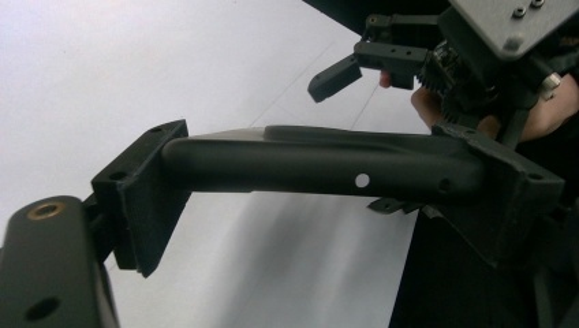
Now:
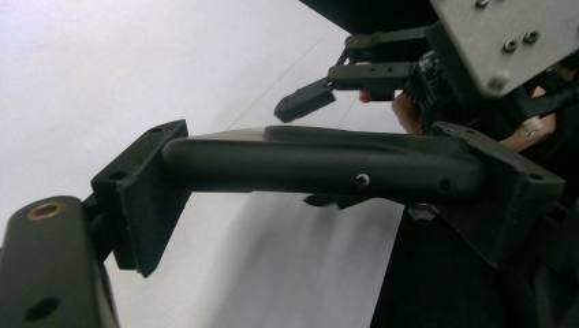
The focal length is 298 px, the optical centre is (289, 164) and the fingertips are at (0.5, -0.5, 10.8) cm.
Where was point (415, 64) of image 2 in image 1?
[431, 54]
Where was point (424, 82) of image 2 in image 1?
[441, 69]
